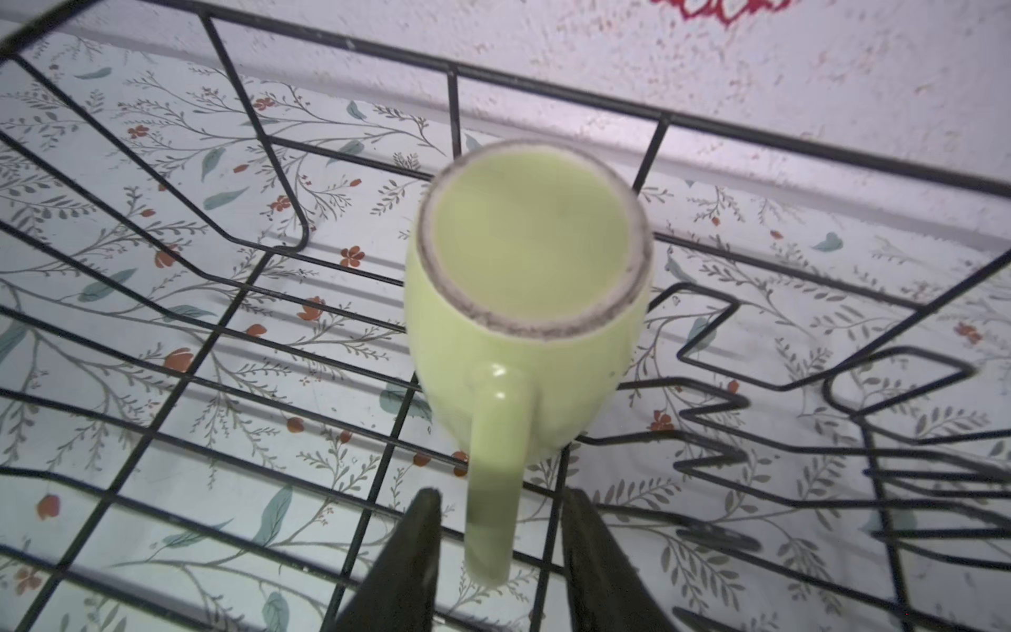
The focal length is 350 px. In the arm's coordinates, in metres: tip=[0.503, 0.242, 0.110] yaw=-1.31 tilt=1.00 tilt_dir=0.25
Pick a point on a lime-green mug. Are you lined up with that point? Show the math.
Lime-green mug: pixel (526, 274)
Where the gripper would land if it went straight down: (503, 511)
Error right in the picture ≈ 0.004 m
Error up in the picture ≈ 0.042 m
Picture right, in the arm's axes = (cos(yaw), sin(yaw)) = (cos(-1.31), sin(-1.31)) = (0.258, -0.966)
Picture up, in the arm's axes = (-sin(yaw), cos(yaw)) = (0.966, 0.258)
Move = error right × picture right + error up × picture up = 0.004 × (0.258, -0.966) + 0.042 × (0.966, 0.258) = (0.042, 0.007) m
Target = tip + move = (0.503, 0.242) + (0.042, 0.007) = (0.545, 0.249) m
Distance to move = √(0.042² + 0.007²) = 0.043 m
Lined up (within 0.02 m)? 0.043 ≥ 0.02, so no
